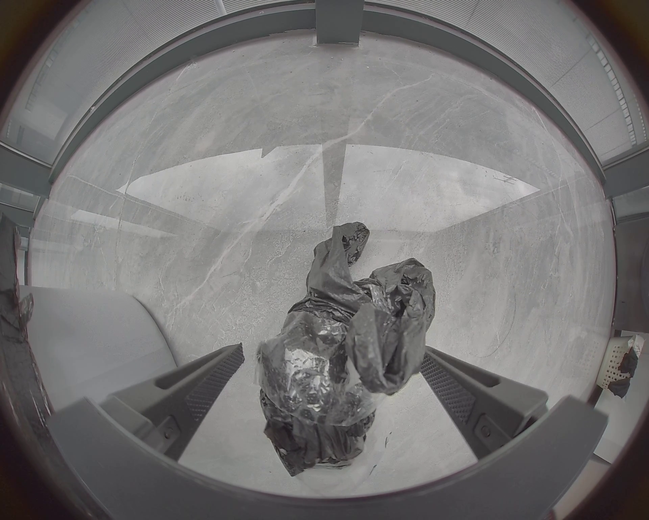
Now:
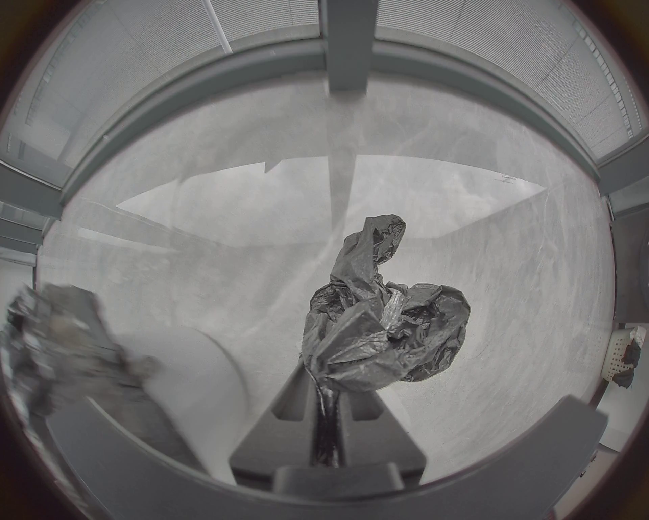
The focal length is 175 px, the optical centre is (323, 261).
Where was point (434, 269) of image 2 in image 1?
[440, 226]
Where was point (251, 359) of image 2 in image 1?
[187, 338]
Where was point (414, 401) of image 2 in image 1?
[405, 413]
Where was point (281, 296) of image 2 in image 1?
[223, 253]
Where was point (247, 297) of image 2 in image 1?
[185, 254]
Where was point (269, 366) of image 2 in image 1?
[206, 349]
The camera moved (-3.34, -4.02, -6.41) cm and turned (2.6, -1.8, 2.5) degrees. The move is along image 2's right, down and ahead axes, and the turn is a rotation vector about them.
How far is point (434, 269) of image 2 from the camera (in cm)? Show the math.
In image 1: (440, 226)
Lens distortion: too large to triangulate
Depth ≈ 20.3 cm
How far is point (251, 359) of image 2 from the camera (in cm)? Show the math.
In image 1: (187, 338)
Lens distortion: too large to triangulate
Depth ≈ 20.2 cm
